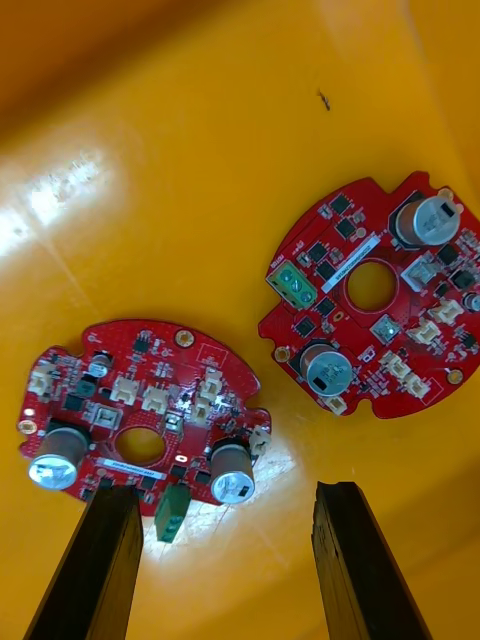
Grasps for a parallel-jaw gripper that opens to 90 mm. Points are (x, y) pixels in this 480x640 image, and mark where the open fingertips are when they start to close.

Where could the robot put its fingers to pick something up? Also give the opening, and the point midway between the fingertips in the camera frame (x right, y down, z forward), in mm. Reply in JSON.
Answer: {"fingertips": [[411, 169], [427, 274]], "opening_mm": 38, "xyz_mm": [68, -32, 141]}

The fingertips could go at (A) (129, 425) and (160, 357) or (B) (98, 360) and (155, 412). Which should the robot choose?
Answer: A

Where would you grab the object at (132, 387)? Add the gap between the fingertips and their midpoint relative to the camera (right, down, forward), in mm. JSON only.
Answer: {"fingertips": [[127, 423], [156, 358]], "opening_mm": 29, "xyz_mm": [-32, 29, 140]}

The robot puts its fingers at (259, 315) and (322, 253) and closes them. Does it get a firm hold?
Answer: Yes

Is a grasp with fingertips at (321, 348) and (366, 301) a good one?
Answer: No

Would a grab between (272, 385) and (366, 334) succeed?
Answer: Yes

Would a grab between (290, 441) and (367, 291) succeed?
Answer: Yes

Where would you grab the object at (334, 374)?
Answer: [[282, 396], [361, 330]]

